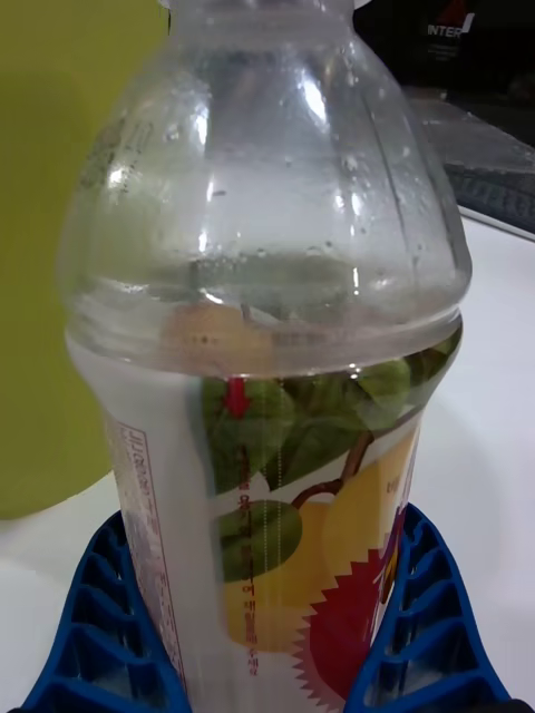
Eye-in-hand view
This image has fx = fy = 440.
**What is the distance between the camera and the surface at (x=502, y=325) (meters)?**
roughly 0.377 meters

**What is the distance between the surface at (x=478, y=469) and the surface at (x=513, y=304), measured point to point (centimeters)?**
roughly 22.2 centimeters

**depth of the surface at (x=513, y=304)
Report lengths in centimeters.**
roughly 40.6 centimeters

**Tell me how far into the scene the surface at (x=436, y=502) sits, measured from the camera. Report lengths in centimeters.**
roughly 23.2 centimeters

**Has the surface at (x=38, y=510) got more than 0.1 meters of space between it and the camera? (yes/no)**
yes

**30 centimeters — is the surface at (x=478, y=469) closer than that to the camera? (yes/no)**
yes

